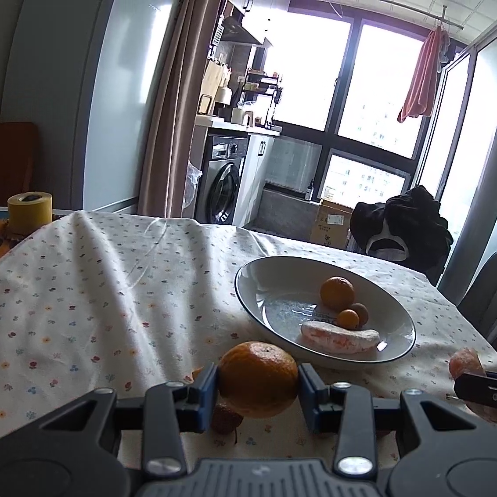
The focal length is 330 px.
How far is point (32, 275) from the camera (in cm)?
32.3
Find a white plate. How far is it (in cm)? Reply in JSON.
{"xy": [276, 290], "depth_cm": 39.7}
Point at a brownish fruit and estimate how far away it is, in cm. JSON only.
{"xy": [359, 307], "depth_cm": 37.7}
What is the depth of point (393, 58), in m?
2.133
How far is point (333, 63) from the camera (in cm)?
235.9
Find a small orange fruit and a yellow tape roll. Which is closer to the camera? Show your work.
Small orange fruit: at (257, 375), depth ~ 12.9 cm
Yellow tape roll: at (27, 209), depth ~ 40.3 cm
Comparison: 12.9 < 40.3
Answer: small orange fruit
